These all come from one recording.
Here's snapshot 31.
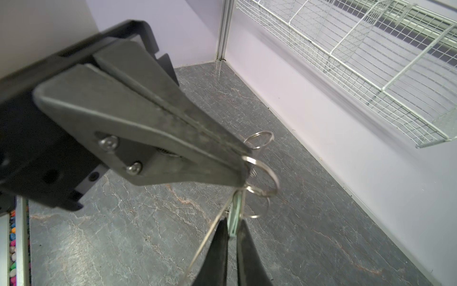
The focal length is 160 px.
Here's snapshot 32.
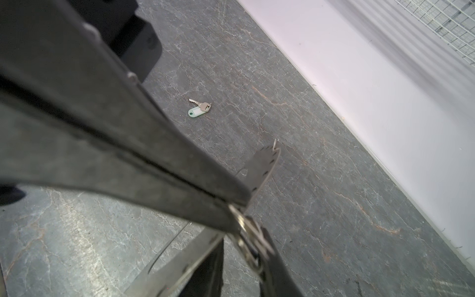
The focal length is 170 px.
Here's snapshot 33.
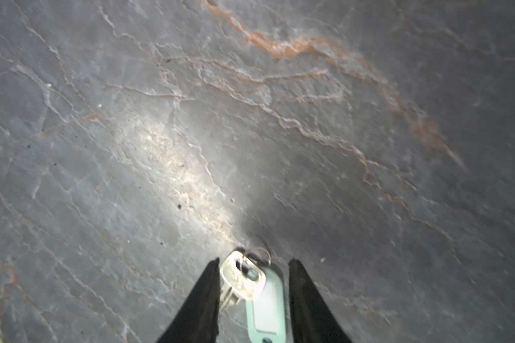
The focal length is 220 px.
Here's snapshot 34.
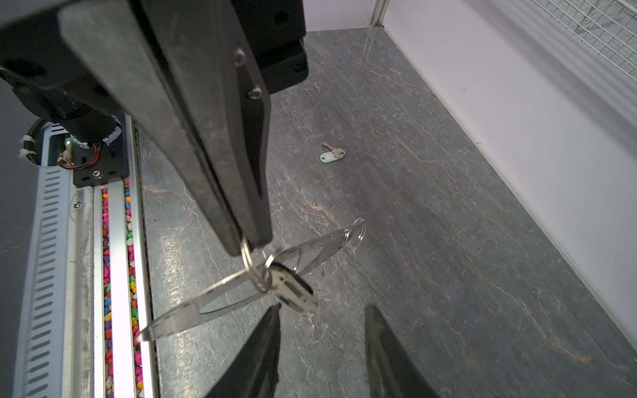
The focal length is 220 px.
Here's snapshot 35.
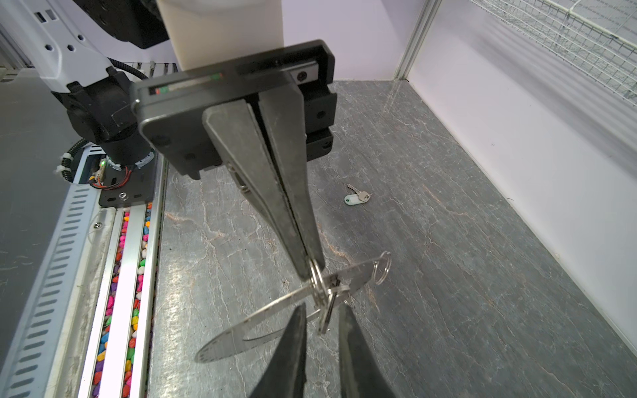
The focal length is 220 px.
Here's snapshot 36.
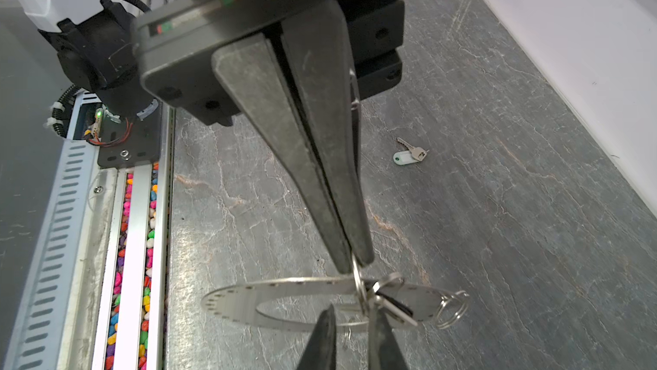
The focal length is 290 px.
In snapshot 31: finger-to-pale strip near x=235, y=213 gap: 1.6 cm
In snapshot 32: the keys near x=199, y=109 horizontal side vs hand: left
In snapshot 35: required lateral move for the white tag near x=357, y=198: right
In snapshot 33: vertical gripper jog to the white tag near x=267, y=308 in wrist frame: down: 4.3 cm
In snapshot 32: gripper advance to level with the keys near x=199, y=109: 31.8 cm
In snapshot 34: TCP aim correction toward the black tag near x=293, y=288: left: 1.0 cm / up: 1.7 cm
